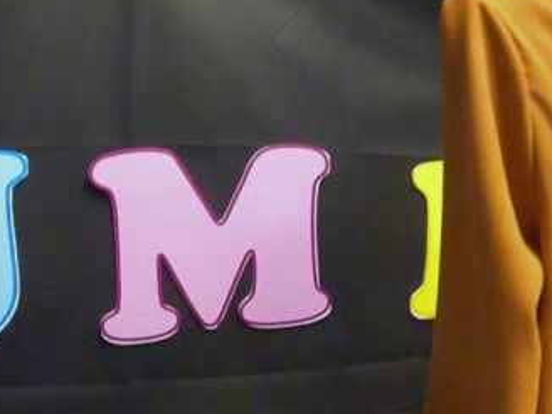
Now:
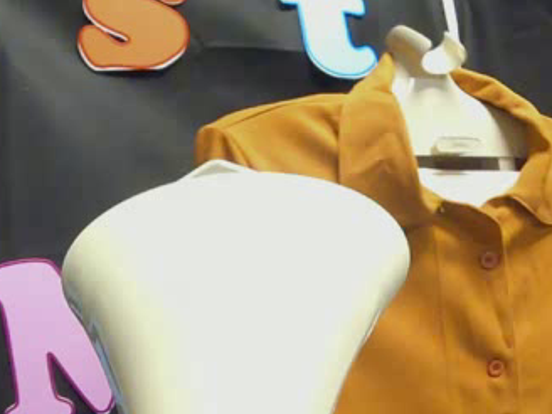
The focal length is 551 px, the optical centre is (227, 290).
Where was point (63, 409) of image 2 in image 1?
[167, 319]
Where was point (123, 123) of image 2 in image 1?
[258, 20]
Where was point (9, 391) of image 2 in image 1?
[109, 295]
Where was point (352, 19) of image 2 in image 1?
out of view
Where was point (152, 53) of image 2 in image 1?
out of view
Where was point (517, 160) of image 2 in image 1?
out of view
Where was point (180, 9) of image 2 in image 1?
out of view
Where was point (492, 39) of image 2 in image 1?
out of view
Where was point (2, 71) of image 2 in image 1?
out of view
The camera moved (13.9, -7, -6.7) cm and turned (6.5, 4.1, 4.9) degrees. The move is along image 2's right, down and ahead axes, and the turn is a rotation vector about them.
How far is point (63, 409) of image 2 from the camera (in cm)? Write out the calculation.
Same point in image 1: (167, 319)
Lens distortion: too large to triangulate
Depth by eye ~ 89.8 cm
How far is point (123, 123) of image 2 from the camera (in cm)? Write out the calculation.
Same point in image 1: (258, 20)
Lens distortion: too large to triangulate
Depth by eye ~ 92.3 cm
